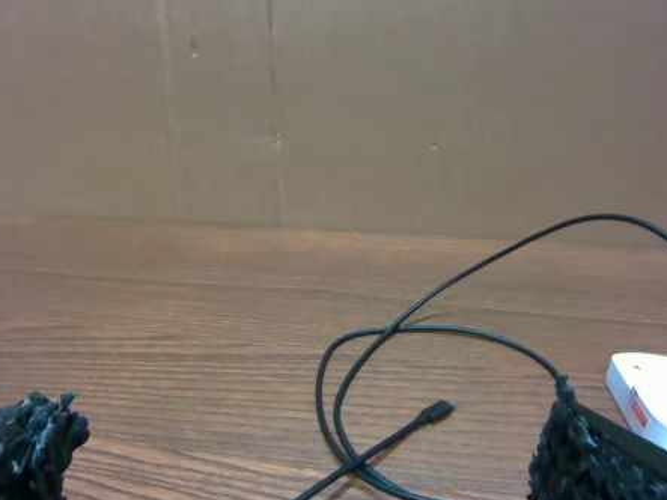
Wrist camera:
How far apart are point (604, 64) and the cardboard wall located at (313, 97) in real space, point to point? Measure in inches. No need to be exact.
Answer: 12 in
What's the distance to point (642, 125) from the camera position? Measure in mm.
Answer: 542 mm
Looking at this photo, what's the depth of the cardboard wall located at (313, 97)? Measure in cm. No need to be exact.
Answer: 58 cm
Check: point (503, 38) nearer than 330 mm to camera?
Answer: No
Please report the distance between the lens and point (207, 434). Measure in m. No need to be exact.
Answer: 0.33 m
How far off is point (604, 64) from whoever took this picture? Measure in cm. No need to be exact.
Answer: 52 cm
